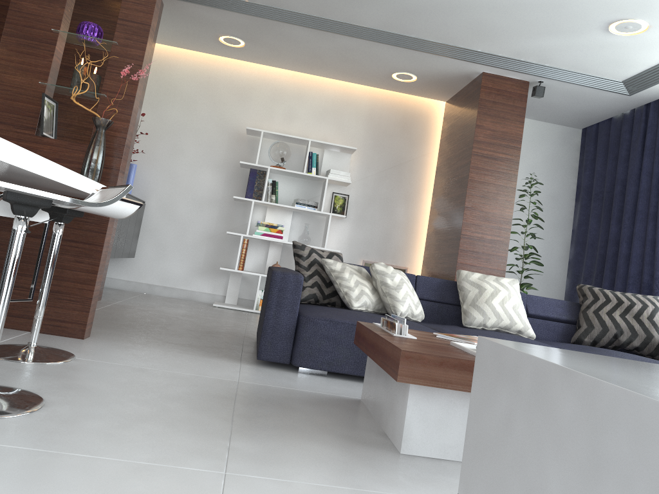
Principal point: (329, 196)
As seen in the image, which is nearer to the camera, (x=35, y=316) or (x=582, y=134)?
(x=35, y=316)

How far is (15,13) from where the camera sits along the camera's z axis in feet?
9.79

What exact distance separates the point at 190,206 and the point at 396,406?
430 cm

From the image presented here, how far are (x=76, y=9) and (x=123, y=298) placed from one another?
242 cm

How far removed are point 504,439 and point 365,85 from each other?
5.74 meters

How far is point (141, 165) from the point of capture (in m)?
5.88

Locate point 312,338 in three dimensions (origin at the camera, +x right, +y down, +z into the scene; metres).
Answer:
(-0.09, 0.73, 2.92)

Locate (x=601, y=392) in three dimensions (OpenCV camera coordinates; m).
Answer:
(0.21, 0.16, 0.45)

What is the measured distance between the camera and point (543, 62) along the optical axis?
189 inches

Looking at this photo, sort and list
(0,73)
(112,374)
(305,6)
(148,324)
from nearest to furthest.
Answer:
1. (112,374)
2. (0,73)
3. (148,324)
4. (305,6)

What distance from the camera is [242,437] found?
69.2 inches

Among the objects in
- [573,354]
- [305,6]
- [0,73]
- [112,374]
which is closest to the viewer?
[573,354]

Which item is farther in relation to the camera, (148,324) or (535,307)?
(535,307)

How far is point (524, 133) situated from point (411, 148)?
4.21 feet

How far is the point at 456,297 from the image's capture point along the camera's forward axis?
3.97m

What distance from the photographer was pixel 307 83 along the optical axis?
6202 millimetres

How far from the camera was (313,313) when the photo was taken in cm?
302

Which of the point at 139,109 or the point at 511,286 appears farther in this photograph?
the point at 139,109

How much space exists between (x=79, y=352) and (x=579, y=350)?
288 cm

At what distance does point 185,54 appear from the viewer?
6.06 m

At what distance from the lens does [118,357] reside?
102 inches

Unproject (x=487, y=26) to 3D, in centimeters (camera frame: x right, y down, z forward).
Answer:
(120, -129, 433)

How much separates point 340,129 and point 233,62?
4.45ft
